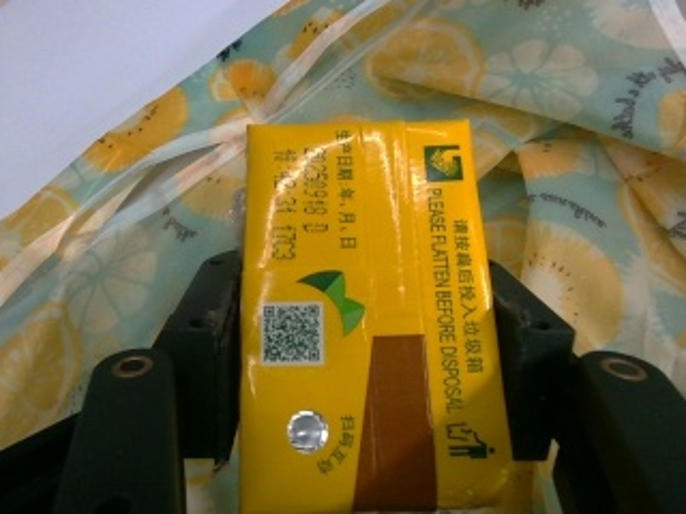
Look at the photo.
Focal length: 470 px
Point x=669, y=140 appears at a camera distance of 14.5 cm.
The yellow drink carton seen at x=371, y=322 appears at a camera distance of 7.8 cm.
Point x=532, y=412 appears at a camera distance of 7.7 cm.
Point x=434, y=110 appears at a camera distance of 19.0 cm.
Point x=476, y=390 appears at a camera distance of 7.6 cm.
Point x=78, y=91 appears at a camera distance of 21.3 cm.
